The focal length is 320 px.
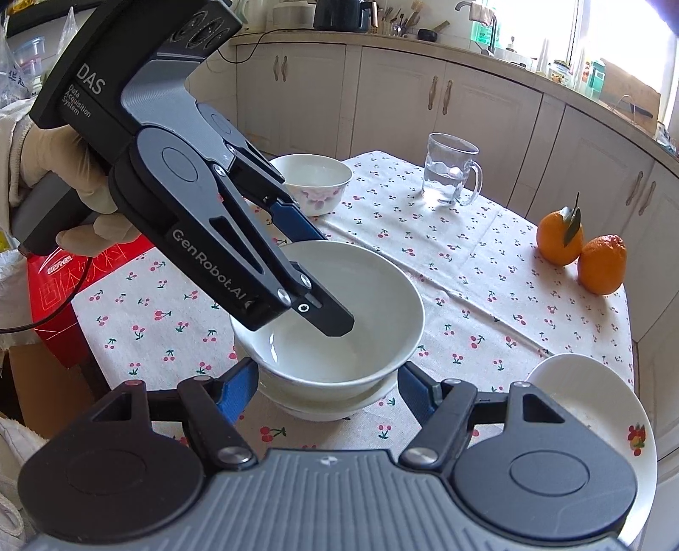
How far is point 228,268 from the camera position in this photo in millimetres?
97

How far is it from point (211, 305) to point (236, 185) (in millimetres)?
132

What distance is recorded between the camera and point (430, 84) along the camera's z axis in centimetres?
95.5

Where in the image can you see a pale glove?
(64, 170)

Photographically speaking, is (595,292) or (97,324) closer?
(97,324)

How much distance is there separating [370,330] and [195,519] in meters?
0.15

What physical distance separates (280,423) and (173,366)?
3.84 inches

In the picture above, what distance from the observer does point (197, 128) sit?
0.421ft

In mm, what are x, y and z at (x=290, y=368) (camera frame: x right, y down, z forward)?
(-21, 41, 165)

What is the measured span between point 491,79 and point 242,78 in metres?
1.35

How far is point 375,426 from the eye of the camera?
20.8 cm

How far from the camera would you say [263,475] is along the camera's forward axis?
49 mm

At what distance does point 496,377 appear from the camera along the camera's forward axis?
24.3cm

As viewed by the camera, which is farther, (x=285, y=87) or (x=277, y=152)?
(x=277, y=152)

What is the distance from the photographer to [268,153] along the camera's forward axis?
1.70m

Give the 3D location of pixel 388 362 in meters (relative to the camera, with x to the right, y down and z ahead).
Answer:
(0.029, 0.036, 0.154)

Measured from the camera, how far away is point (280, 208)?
0.19 metres

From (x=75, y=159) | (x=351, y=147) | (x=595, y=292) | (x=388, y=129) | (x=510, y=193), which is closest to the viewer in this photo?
(x=75, y=159)
